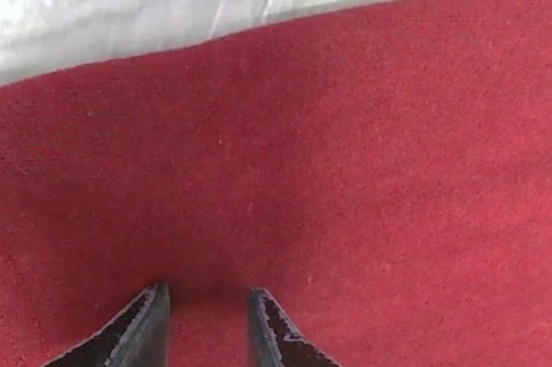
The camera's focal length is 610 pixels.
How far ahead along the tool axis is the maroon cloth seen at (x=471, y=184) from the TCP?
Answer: Ignoring sideways offset, the maroon cloth is ahead of the fingertips along the tool axis by 23 mm.
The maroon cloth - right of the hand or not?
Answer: Yes.
